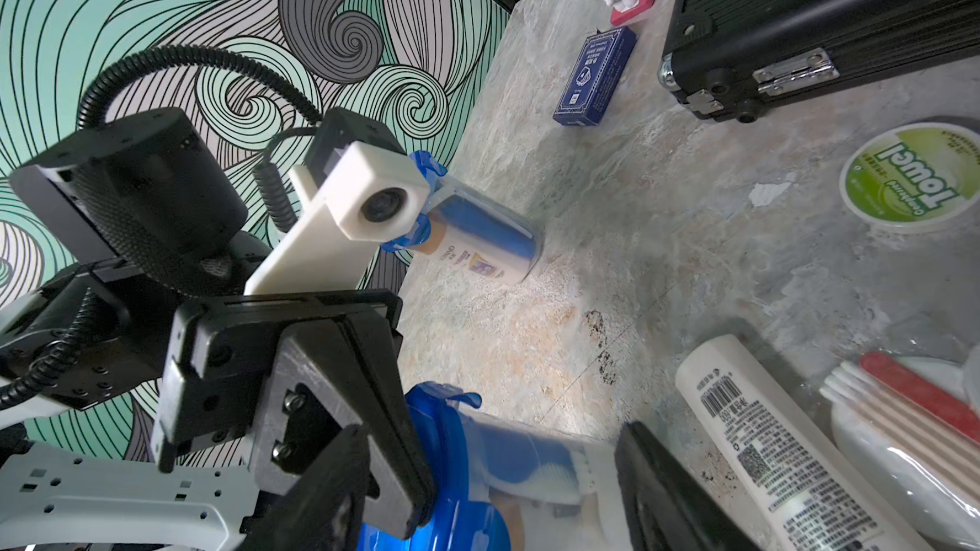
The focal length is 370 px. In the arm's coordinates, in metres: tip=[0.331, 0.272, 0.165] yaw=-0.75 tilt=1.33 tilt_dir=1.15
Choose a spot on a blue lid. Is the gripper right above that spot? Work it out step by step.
Blue lid: at (462, 536)
Spot straight below the gripper: (751, 498)
Error right in the image ≈ -0.047 m
Error up in the image ≈ -0.015 m
Image right, in the arm's axes = (cos(yaw), sin(yaw)) = (cos(-0.75), sin(-0.75)) = (0.732, -0.682)
Image up, in the arm's axes = (-sin(yaw), cos(yaw)) = (0.682, 0.732)
Move = error right × image right + error up × image up = -0.047 × (0.732, -0.682) + (-0.015) × (0.682, 0.732) = (-0.045, 0.021) m
Goal = tip + move = (0.331, 0.272) + (-0.045, 0.021) = (0.286, 0.293) m
Length of the move = √((-0.045)² + 0.021²) = 0.050 m
Lined up (within 0.02 m)? 0.050 ≥ 0.02, so no
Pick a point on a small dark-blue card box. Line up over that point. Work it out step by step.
Small dark-blue card box: at (605, 49)
Spot straight below the gripper: (751, 498)
Error right in the image ≈ 0.015 m (measured parallel to the ground, though from here the point appears left of the landing spot)
Error up in the image ≈ 0.348 m
Image right, in the arm's axes = (cos(yaw), sin(yaw)) = (cos(-0.75), sin(-0.75)) = (0.732, -0.682)
Image up, in the arm's axes = (-sin(yaw), cos(yaw)) = (0.682, 0.732)
Move = error right × image right + error up × image up = 0.015 × (0.732, -0.682) + 0.348 × (0.682, 0.732) = (0.248, 0.245) m
Goal = tip + move = (0.331, 0.272) + (0.248, 0.245) = (0.579, 0.517) m
Length of the move = √(0.248² + 0.245²) = 0.349 m
Lined up already (within 0.02 m)? 0.349 ≥ 0.02, so no
